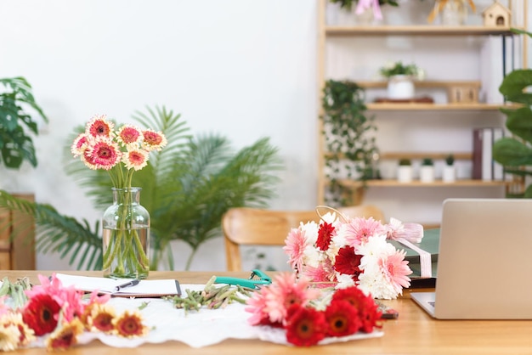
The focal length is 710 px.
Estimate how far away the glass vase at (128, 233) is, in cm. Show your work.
Opposite edges: (126, 188), (126, 277)
True size across the view: about 19.3 cm
Apparent size = 277 - 188 = 89 px
Distance from the camera = focal length * true size / apparent size = 710 * 19.3 / 89 = 154.0 cm
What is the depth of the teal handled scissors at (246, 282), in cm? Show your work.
Opposite edges: (214, 283), (266, 274)
True size across the view: about 10.7 cm
Apparent size = sqrt((266 - 214)^2 + (283 - 274)^2) = 53 px
Distance from the camera = focal length * true size / apparent size = 710 * 10.7 / 53 = 143.3 cm
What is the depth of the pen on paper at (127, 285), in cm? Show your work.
Opposite edges: (115, 289), (140, 280)
True size across the view: about 5.4 cm
Apparent size = sqrt((140 - 115)^2 + (289 - 280)^2) = 27 px
Distance from the camera = focal length * true size / apparent size = 710 * 5.4 / 27 = 142.0 cm
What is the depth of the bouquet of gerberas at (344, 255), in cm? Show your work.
Opposite edges: (286, 237), (411, 270)
True size across the view: about 25.8 cm
Apparent size = sqrt((411 - 286)^2 + (270 - 237)^2) = 129 px
Distance from the camera = focal length * true size / apparent size = 710 * 25.8 / 129 = 142.0 cm
